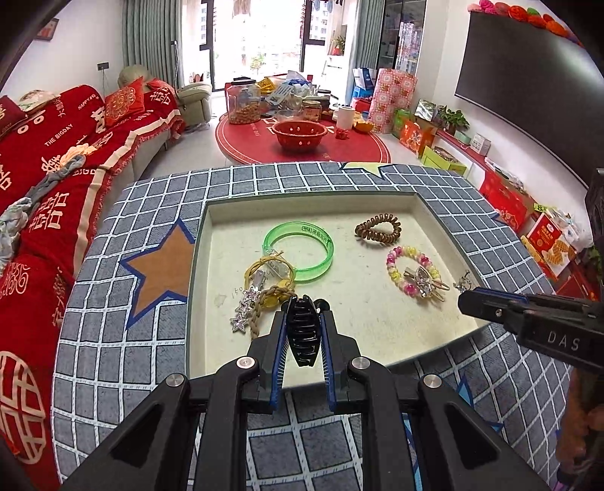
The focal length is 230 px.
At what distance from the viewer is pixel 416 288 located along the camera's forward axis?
223 millimetres

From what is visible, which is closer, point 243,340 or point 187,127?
point 243,340

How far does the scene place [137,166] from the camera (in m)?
1.083

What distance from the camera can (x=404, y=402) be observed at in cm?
6.3

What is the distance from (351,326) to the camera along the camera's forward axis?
0.202m

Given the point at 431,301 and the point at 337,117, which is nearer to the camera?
the point at 431,301

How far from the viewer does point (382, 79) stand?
1811 millimetres

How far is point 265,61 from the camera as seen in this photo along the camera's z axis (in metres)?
3.122

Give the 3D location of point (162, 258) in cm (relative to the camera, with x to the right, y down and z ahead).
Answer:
(-16.8, -0.1, 24.0)

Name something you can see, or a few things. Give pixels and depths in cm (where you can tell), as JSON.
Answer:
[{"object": "green bangle", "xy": [302, 249]}, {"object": "brown spiral hair tie", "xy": [377, 228]}, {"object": "cream-lined tray", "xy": [427, 211], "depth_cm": 28.9}, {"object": "red-covered sofa", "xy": [41, 170]}]

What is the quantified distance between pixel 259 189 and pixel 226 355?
24.7 cm

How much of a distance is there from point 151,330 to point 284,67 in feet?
15.853

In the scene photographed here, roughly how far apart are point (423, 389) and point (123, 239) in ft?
1.192

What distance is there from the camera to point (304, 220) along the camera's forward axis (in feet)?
0.949

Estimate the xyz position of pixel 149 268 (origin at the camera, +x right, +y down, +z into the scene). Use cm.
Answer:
(-18.1, 1.2, 22.9)

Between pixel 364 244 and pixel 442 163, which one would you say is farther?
pixel 442 163

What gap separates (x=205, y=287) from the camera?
0.709ft

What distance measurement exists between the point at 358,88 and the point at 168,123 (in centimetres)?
234.4
